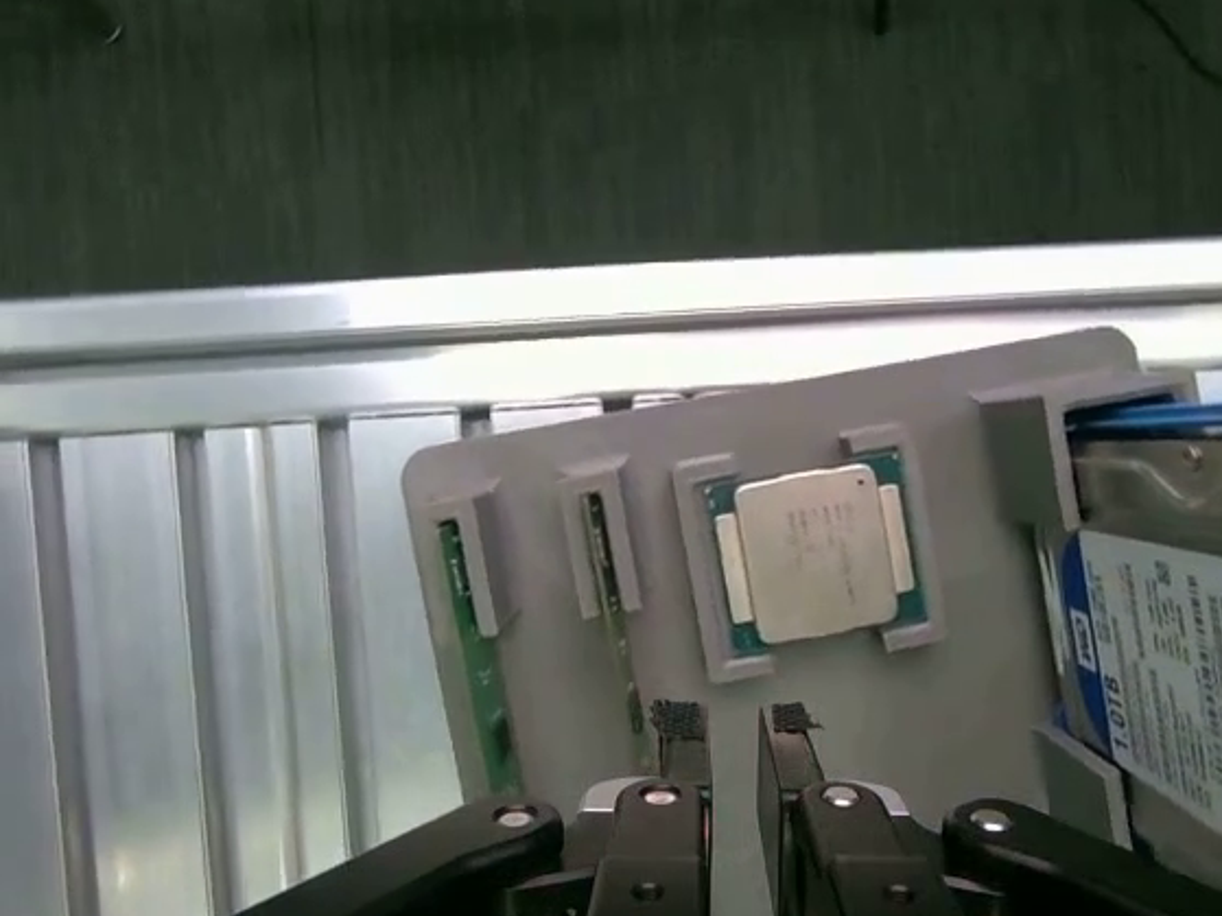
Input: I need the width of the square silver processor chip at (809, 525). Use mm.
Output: ~37 mm
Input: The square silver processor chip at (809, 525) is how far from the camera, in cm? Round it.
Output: ~22 cm
